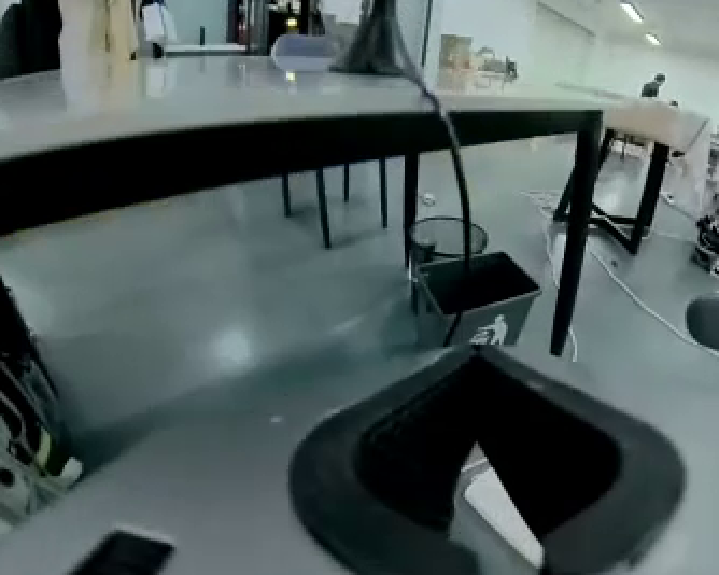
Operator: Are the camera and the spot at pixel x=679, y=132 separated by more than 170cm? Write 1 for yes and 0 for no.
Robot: 0
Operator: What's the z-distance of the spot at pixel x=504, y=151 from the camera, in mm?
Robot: about 2617mm
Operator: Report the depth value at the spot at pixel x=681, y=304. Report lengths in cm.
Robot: about 93.3cm
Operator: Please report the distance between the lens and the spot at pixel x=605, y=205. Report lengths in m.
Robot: about 1.711m
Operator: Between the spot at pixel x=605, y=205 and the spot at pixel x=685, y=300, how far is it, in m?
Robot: about 1.045m
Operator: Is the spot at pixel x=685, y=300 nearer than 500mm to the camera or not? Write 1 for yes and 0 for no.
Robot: 0
